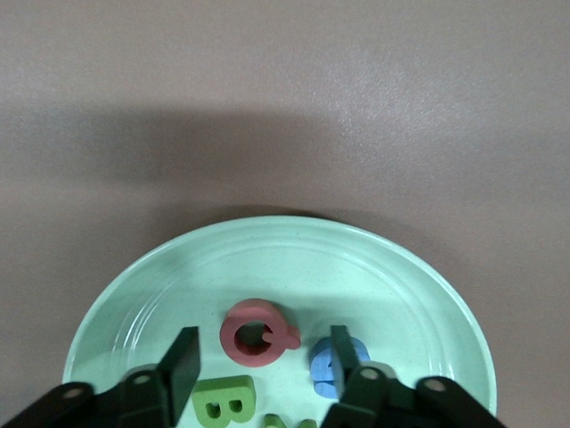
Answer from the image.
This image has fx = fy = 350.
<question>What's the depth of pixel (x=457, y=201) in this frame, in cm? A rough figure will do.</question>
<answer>roughly 16 cm</answer>
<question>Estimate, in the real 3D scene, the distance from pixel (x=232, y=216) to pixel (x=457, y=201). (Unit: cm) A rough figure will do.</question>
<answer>roughly 11 cm</answer>
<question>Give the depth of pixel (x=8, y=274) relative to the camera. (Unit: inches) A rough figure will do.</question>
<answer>roughly 7 in</answer>
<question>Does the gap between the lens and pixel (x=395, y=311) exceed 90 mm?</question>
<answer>yep</answer>
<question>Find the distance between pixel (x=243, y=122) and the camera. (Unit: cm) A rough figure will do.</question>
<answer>roughly 15 cm</answer>
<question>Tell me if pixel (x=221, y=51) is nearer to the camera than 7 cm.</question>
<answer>nope</answer>
